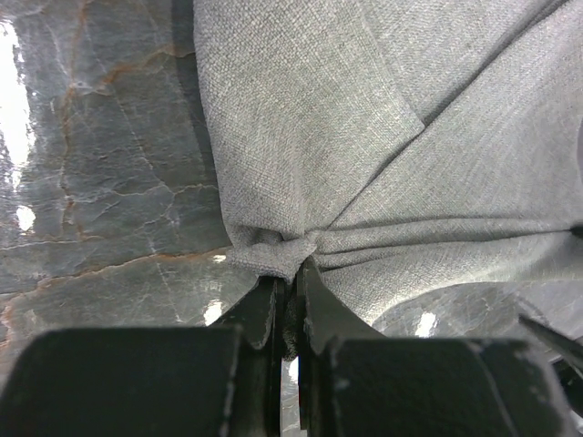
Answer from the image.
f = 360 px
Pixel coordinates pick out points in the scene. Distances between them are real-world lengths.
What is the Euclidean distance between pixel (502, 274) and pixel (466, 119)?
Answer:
85mm
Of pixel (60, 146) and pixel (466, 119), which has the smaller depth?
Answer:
pixel (60, 146)
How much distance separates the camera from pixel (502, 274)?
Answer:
190mm
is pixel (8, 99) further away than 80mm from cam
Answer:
yes
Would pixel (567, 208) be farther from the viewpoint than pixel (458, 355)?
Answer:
yes
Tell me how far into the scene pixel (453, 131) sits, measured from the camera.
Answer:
170mm
